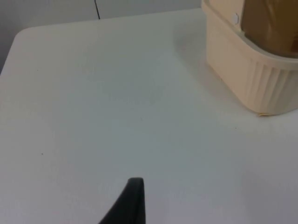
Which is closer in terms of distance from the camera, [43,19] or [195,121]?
[195,121]

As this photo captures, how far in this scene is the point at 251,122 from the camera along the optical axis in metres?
0.475

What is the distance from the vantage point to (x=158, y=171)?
423mm

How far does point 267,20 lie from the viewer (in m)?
0.397

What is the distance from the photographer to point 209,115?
1.620 ft

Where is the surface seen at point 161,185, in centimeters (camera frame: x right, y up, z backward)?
(1.5, -9.8, -40.7)

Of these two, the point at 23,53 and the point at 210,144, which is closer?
the point at 210,144

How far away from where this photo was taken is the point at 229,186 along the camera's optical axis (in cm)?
39.9

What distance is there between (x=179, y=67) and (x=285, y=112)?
0.221 meters

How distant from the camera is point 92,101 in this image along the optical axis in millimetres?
541

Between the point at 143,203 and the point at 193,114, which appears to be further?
the point at 193,114

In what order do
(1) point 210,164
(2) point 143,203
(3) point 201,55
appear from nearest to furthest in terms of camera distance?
(2) point 143,203, (1) point 210,164, (3) point 201,55

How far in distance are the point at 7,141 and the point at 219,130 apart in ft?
1.167

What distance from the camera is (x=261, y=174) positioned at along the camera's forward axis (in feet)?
1.345

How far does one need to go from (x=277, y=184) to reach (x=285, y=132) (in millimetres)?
101

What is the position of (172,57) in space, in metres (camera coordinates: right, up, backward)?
(0.047, 0.128, -0.616)

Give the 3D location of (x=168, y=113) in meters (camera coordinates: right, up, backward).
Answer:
(0.031, 0.006, -0.503)

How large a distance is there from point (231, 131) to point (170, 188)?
0.470ft

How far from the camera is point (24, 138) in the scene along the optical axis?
487 mm

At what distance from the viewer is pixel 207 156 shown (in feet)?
1.431

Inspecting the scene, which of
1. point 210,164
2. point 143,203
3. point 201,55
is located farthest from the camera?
point 201,55

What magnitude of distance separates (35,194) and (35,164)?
5.2 centimetres

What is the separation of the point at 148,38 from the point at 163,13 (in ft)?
0.373
